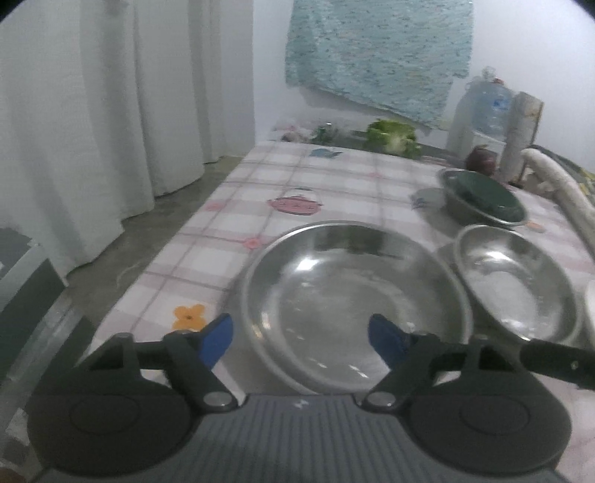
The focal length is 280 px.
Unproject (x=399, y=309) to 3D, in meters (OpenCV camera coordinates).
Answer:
(0.095, 0.055, 0.251)

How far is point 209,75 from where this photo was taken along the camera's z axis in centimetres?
136.8

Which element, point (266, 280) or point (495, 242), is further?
point (495, 242)

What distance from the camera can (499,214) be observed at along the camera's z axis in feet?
1.030

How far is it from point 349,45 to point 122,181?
1769 millimetres

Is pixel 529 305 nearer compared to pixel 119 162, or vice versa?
pixel 529 305

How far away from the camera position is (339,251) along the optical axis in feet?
0.948

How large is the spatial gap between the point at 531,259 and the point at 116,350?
17.18 inches

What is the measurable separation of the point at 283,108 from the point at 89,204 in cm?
163.2

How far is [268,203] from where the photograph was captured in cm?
38.8

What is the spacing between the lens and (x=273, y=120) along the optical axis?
1.900 meters

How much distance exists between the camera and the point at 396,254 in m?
0.279

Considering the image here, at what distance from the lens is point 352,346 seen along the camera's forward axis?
21.9cm

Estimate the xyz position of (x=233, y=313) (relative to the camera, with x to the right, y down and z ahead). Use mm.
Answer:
(-59, 55, 238)

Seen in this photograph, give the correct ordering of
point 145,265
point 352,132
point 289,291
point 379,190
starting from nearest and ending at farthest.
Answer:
point 289,291 → point 379,190 → point 352,132 → point 145,265

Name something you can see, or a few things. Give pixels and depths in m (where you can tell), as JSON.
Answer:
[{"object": "green cabbage", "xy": [391, 136], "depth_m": 0.683}, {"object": "water bottle", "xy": [491, 104]}, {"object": "dark round fruit", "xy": [482, 160], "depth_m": 0.626}, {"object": "white hose", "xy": [563, 180]}]

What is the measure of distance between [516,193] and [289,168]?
1.748ft

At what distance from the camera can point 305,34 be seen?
162.0cm
